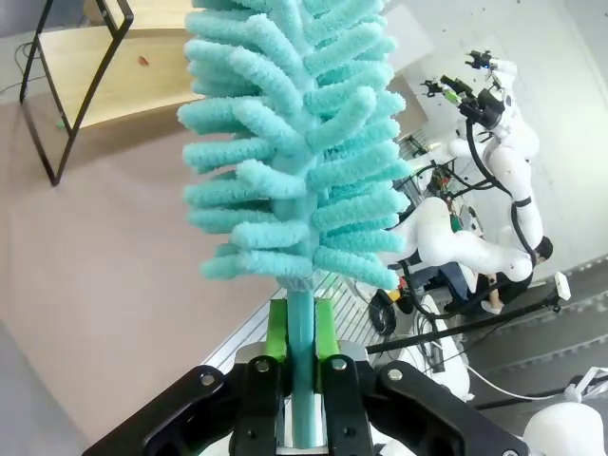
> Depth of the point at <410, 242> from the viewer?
44.3 inches
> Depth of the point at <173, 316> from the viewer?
25.6 inches
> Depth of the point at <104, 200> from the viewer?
24.1 inches
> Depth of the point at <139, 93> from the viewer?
21.1 inches
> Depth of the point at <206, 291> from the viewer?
28.9 inches
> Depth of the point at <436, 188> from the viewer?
104.6 inches
